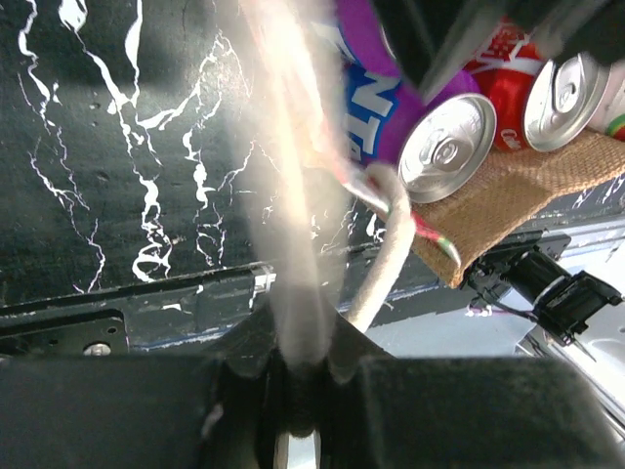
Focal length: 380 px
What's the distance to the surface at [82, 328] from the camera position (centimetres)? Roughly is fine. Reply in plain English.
The distance between the lens and the surface at [82, 328] is 30 centimetres.
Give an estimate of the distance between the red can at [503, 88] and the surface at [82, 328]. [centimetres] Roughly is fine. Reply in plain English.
In the real scene, the red can at [503, 88] and the surface at [82, 328] are separated by 32 centimetres, point to point.
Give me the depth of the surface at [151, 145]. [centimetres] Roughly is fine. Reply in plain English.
The distance from the camera to the surface at [151, 145] is 23 centimetres.
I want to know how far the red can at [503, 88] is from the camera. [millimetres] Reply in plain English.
The distance from the camera to the red can at [503, 88] is 176 millimetres.
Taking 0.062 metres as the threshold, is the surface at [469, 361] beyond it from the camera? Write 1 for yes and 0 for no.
0
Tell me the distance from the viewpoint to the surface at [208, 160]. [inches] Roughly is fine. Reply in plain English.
Looking through the camera, the surface at [208, 160] is about 10 inches away.
